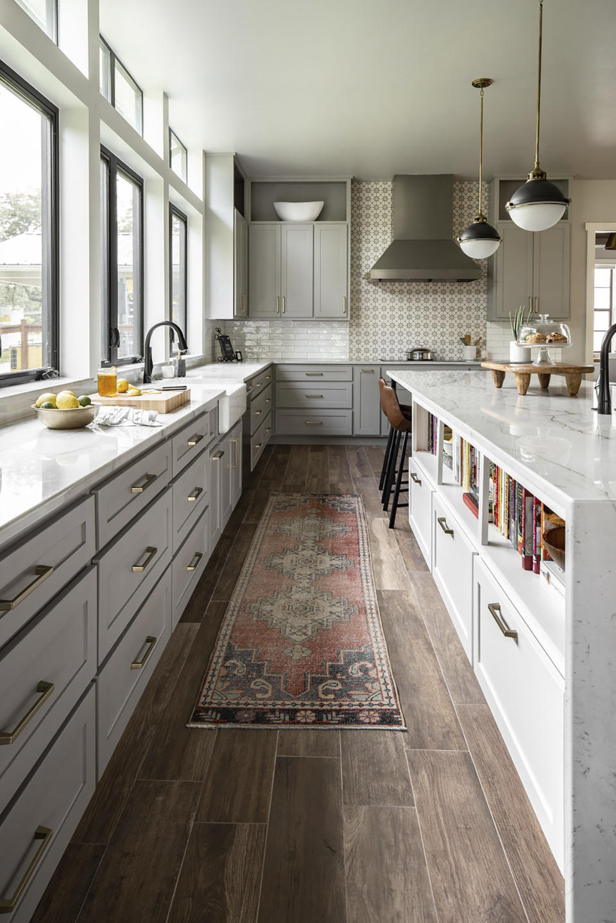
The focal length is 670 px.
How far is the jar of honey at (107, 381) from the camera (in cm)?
282.4
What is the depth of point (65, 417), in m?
2.17
